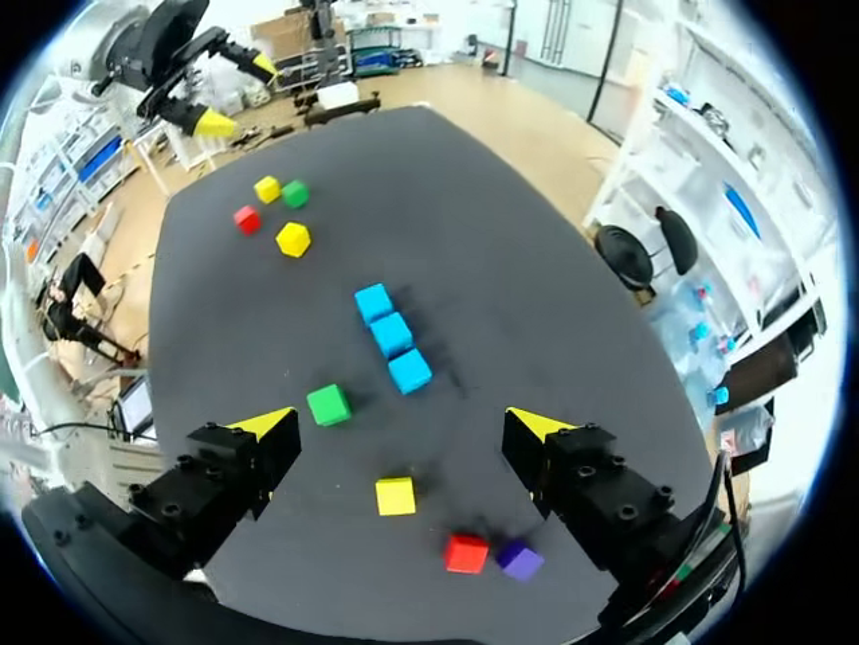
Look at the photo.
Seen from the camera, in which direction would pushing the red cube at (466, 551) sideways never bring it nearer to the green cube at (329, 406): right or left?
A) right
B) left
Answer:
A
If the gripper traveled in a straight line from the camera to each object, which trip would be shorter, the red cube at (466, 551) or the small light-blue cube at (373, 303)?
A) the small light-blue cube
B) the red cube
Answer:
B
When swapping the green cube at (329, 406) and the red cube at (466, 551), which object travels toward the right of the frame: the red cube at (466, 551) or the green cube at (329, 406)?
A) the green cube
B) the red cube
Answer:
A
